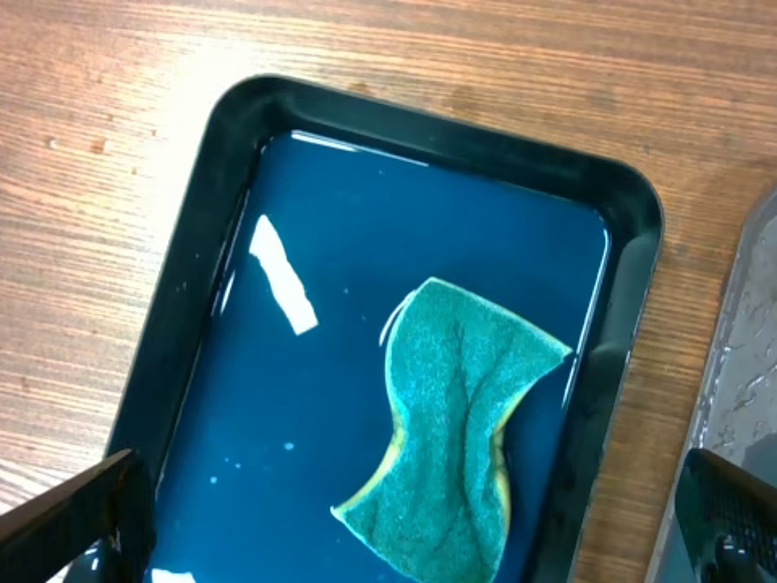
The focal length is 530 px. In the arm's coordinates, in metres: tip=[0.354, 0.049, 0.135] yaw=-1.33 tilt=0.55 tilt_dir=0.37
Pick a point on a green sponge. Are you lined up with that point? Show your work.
Green sponge: at (468, 353)
Where the gripper would land: (437, 404)
Error right in the picture: about 0.012 m
Error up in the picture: about 0.020 m
Picture right, in the arm's axes = (cos(yaw), sin(yaw)) = (cos(-1.33), sin(-1.33)) = (0.238, -0.971)
Picture up, in the arm's axes = (-sin(yaw), cos(yaw)) = (0.971, 0.238)
Move = error right * picture right + error up * picture up = 0.012 * (0.238, -0.971) + 0.020 * (0.971, 0.238) = (0.022, -0.007) m
Target = tip + move = (0.354, 0.049) + (0.022, -0.007) = (0.376, 0.042) m
Distance to move = sqrt(0.022^2 + (-0.007)^2) = 0.023 m
Lined up (within 0.02 m)? 0.023 >= 0.02, so no
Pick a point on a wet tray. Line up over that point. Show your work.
Wet tray: at (363, 203)
Where the gripper would land: (437, 404)
Error right in the picture: about -0.037 m
Error up in the picture: about 0.089 m
Picture right, in the arm's axes = (cos(yaw), sin(yaw)) = (cos(-1.33), sin(-1.33)) = (0.238, -0.971)
Picture up, in the arm's axes = (-sin(yaw), cos(yaw)) = (0.971, 0.238)
Move = error right * picture right + error up * picture up = -0.037 * (0.238, -0.971) + 0.089 * (0.971, 0.238) = (0.078, 0.057) m
Target = tip + move = (0.354, 0.049) + (0.078, 0.057) = (0.432, 0.106) m
Distance to move = sqrt(0.078^2 + 0.057^2) = 0.097 m
Lined up before the move (within 0.02 m)? 0.097 >= 0.02, so no
